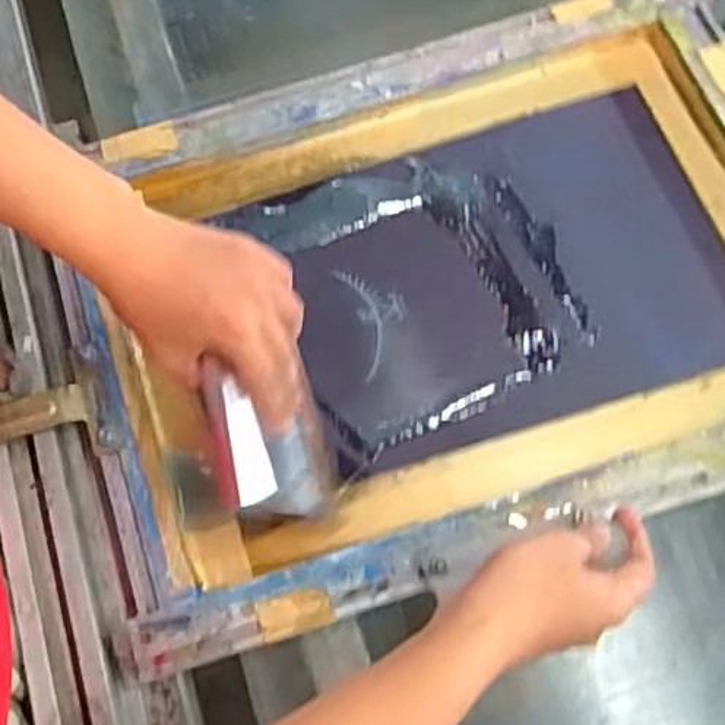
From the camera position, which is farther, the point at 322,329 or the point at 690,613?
the point at 322,329

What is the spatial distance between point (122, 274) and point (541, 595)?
0.892 ft

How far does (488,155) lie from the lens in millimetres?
654

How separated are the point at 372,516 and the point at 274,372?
0.442 feet

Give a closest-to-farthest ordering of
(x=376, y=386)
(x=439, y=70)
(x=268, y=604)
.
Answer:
(x=268, y=604)
(x=376, y=386)
(x=439, y=70)

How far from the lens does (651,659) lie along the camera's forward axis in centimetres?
54.4

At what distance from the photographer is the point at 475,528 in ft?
1.77

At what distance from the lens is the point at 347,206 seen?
2.110 ft

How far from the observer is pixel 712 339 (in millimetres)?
612

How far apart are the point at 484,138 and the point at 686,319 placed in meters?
0.20

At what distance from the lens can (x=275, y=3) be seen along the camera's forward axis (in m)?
0.71

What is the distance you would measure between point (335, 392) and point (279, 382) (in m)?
0.10

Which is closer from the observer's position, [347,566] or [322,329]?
[347,566]

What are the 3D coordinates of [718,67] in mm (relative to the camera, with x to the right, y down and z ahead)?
(272, -227, 666)

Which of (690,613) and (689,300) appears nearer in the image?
(690,613)

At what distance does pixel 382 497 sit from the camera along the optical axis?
0.57 meters

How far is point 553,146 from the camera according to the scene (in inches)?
25.97

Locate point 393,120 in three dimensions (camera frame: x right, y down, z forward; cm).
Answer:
(2.4, -19.2, 66.8)

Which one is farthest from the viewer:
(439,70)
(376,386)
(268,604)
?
(439,70)

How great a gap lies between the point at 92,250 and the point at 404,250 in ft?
0.88

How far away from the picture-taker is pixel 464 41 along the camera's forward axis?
67.1 centimetres

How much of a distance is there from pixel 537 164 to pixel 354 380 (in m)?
0.22

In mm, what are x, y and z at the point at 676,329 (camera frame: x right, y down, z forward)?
(221, -24, 614)
